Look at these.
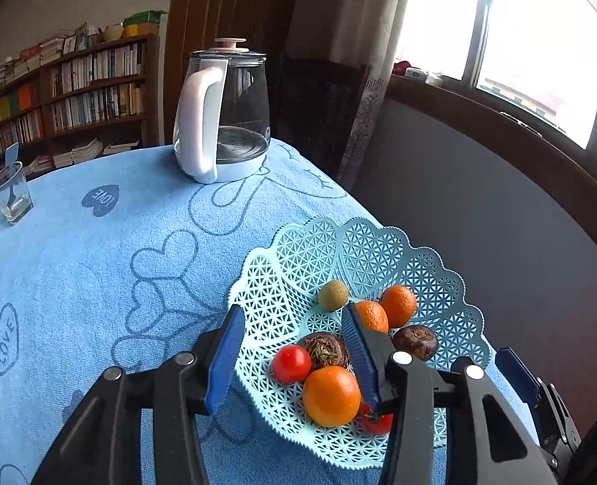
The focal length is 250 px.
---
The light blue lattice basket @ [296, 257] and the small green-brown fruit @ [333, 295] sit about 47 mm from each other.
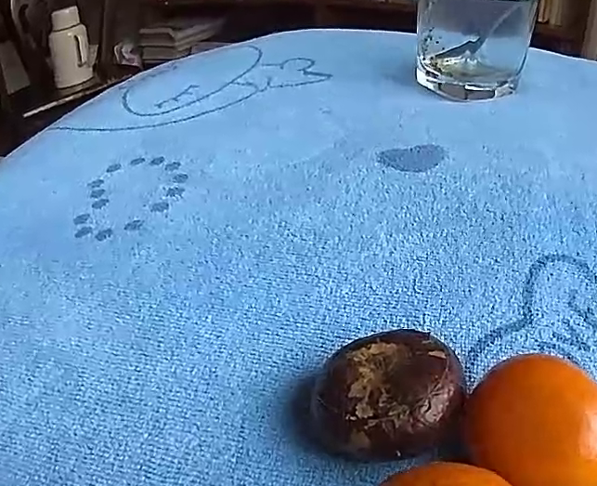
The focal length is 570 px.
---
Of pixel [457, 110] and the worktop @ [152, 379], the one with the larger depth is pixel [457, 110].
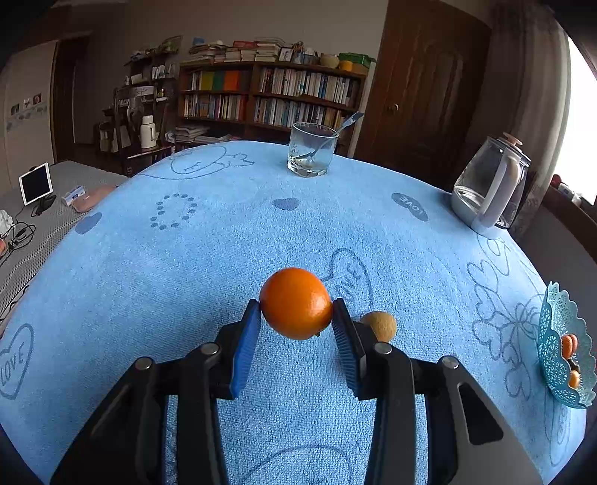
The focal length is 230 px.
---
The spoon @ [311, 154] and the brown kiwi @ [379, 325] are 278 mm apart.
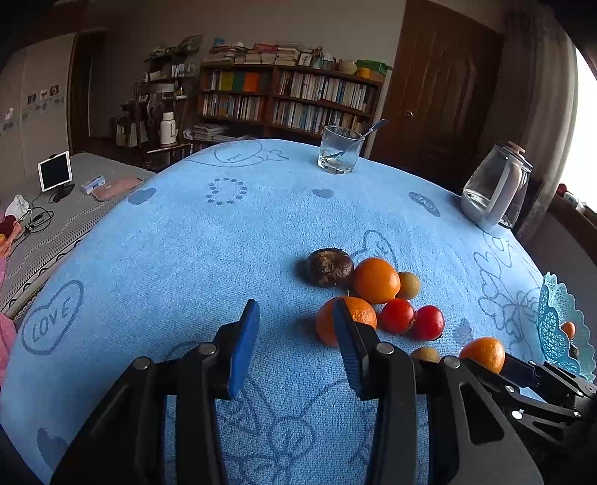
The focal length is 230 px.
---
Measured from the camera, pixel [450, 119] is 1283 mm away.
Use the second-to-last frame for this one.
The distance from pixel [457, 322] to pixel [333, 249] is 148 mm.
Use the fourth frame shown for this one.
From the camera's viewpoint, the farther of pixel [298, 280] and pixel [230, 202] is pixel [230, 202].
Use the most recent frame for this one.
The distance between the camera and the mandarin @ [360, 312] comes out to 137 mm.
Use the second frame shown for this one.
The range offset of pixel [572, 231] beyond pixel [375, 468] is 76 mm.
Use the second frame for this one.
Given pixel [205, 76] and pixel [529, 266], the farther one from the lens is pixel [205, 76].
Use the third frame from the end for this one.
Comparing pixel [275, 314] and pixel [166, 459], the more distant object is pixel [275, 314].
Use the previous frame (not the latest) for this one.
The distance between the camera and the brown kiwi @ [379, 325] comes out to 145 mm.
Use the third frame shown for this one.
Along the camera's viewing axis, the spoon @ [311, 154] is 337 mm out.
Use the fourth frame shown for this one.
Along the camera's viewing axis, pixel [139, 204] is 207 mm out.
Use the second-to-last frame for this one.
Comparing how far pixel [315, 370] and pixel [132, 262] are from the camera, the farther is pixel [132, 262].
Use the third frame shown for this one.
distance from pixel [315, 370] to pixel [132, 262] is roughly 164 mm
